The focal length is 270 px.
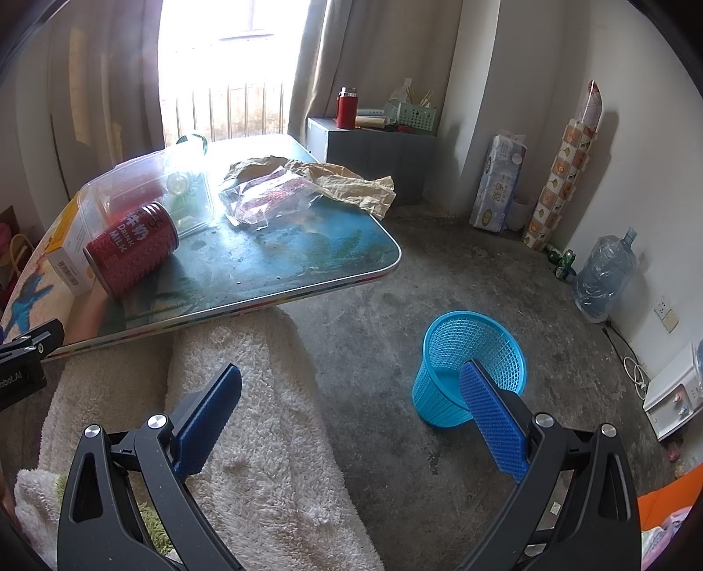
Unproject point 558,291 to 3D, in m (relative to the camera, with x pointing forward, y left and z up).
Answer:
(1.041, -1.032, 0.000)

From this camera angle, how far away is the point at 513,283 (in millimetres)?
1030

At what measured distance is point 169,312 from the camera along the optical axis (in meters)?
0.206

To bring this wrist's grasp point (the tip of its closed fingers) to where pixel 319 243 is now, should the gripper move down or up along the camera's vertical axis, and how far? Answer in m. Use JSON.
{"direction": "up", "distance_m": 0.089}

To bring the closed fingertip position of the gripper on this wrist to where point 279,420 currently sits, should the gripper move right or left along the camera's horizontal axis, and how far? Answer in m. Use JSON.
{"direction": "left", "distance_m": 0.053}

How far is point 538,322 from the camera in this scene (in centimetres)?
88.1

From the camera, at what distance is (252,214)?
0.974ft

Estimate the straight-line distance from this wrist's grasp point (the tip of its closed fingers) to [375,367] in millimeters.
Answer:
616

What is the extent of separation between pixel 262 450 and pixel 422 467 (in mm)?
534

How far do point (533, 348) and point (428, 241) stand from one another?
646mm

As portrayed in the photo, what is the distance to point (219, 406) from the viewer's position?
87 millimetres

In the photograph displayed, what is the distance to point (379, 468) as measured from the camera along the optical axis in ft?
1.724

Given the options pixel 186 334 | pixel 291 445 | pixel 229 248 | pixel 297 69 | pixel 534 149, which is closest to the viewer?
pixel 291 445

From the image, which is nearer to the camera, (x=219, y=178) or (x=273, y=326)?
(x=273, y=326)

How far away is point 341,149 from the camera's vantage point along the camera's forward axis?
102.4 centimetres

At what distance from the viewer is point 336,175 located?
1.349ft

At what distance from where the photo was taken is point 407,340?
2.583 feet

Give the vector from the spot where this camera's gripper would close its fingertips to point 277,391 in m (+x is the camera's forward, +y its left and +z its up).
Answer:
(0.068, 0.057, -0.042)

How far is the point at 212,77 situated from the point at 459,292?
2.291m

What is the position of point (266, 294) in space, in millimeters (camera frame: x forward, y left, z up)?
(235, 73, -2)

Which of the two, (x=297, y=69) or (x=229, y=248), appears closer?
(x=229, y=248)

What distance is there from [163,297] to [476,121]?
4.507 ft

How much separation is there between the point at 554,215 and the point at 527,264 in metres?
0.341

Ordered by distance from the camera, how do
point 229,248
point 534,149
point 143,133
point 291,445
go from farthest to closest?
1. point 534,149
2. point 143,133
3. point 229,248
4. point 291,445

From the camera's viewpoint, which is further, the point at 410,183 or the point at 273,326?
the point at 410,183

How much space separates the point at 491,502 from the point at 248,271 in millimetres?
733

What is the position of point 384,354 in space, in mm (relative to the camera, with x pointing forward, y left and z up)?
(748, -100, -177)
